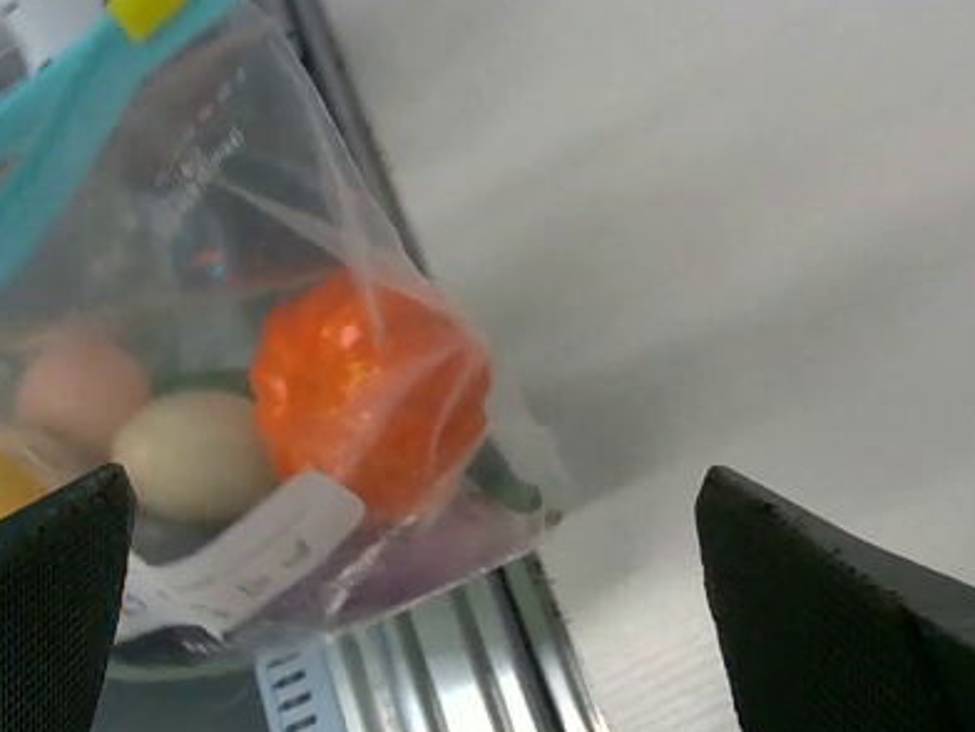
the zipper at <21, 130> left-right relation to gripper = left
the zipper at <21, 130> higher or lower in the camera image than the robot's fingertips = higher
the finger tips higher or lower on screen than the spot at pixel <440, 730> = higher
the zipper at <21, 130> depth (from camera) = 8.3 in
